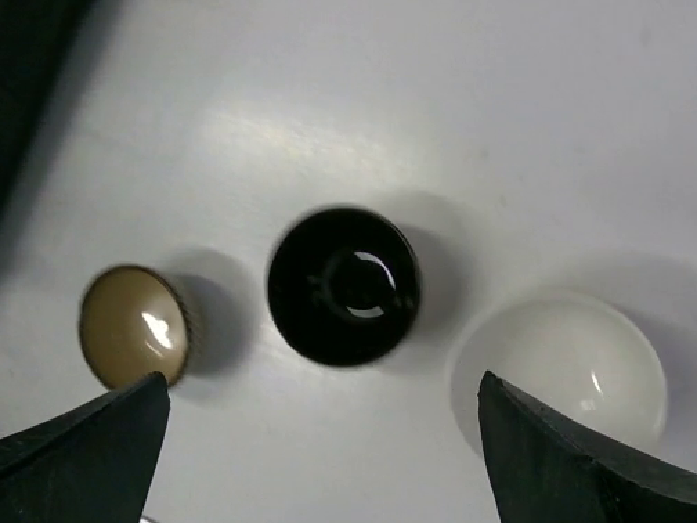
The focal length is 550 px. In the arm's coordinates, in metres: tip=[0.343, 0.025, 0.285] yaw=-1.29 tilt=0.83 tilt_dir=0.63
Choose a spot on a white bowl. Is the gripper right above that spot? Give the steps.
White bowl: at (560, 345)
Spot straight below the gripper: (466, 305)
Offset right in the picture ≈ 0.065 m
Offset up in the picture ≈ -0.021 m
Picture right, in the arm's axes = (cos(yaw), sin(yaw)) = (cos(-1.29), sin(-1.29)) = (0.277, -0.961)
Picture up, in the arm's axes = (-sin(yaw), cos(yaw)) = (0.961, 0.277)
Move = offset right × picture right + offset up × picture up = 0.065 × (0.277, -0.961) + (-0.021) × (0.961, 0.277) = (-0.002, -0.068) m
Goal = tip + move = (0.343, 0.025) + (-0.002, -0.068) = (0.341, -0.043) m
Length of the move = √((-0.002)² + (-0.068)²) = 0.068 m
Lined up (within 0.02 m)? 0.068 ≥ 0.02, so no
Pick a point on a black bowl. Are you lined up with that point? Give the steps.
Black bowl: at (343, 276)
Spot straight below the gripper: (466, 305)
Offset right in the picture ≈ -0.091 m
Offset up in the picture ≈ 0.022 m
Picture right, in the arm's axes = (cos(yaw), sin(yaw)) = (cos(-1.29), sin(-1.29)) = (0.277, -0.961)
Picture up, in the arm's axes = (-sin(yaw), cos(yaw)) = (0.961, 0.277)
Move = offset right × picture right + offset up × picture up = -0.091 × (0.277, -0.961) + 0.022 × (0.961, 0.277) = (-0.004, 0.094) m
Goal = tip + move = (0.343, 0.025) + (-0.004, 0.094) = (0.339, 0.119) m
Length of the move = √((-0.004)² + 0.094²) = 0.094 m
Lined up (within 0.02 m)? 0.094 ≥ 0.02, so no
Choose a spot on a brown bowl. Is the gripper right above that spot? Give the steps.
Brown bowl: at (137, 320)
Spot straight below the gripper: (466, 305)
Offset right in the picture ≈ -0.286 m
Offset up in the picture ≈ -0.018 m
Picture right, in the arm's axes = (cos(yaw), sin(yaw)) = (cos(-1.29), sin(-1.29)) = (0.277, -0.961)
Picture up, in the arm's axes = (-sin(yaw), cos(yaw)) = (0.961, 0.277)
Move = offset right × picture right + offset up × picture up = -0.286 × (0.277, -0.961) + (-0.018) × (0.961, 0.277) = (-0.097, 0.270) m
Goal = tip + move = (0.343, 0.025) + (-0.097, 0.270) = (0.246, 0.295) m
Length of the move = √((-0.097)² + 0.270²) = 0.287 m
Lined up (within 0.02 m)? 0.287 ≥ 0.02, so no
